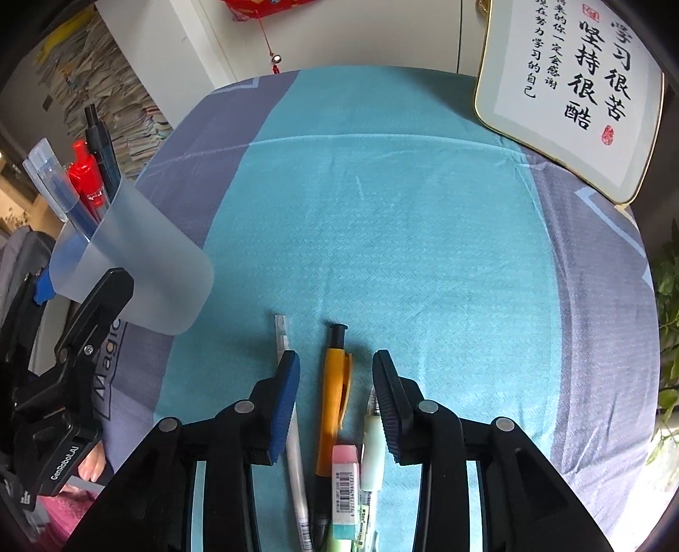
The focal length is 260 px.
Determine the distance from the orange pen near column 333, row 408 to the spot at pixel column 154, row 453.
0.087 m

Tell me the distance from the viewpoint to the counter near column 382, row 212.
0.163 m

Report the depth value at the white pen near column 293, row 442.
0.119 m

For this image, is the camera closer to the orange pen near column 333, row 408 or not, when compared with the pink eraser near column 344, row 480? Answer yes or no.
no

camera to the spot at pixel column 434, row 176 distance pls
0.168 m

